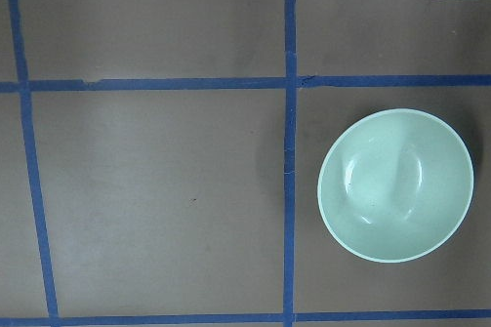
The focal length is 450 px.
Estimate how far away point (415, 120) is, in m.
0.392
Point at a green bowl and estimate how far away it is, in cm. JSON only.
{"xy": [397, 176], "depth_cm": 44.0}
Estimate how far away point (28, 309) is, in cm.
47.5
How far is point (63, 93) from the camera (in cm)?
41.8
